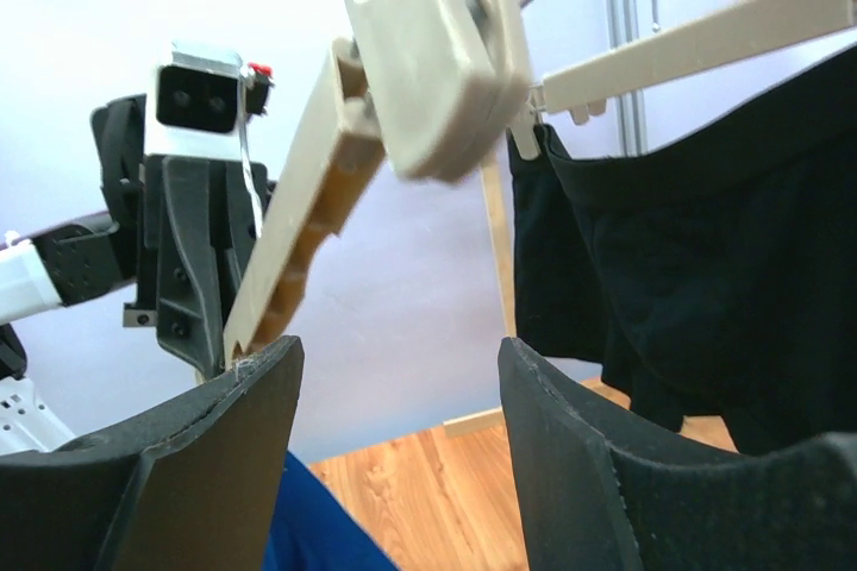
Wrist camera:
State the distance between the gripper fingertips and the cloth near column 745, row 306. [millimeters] Digits only.
234
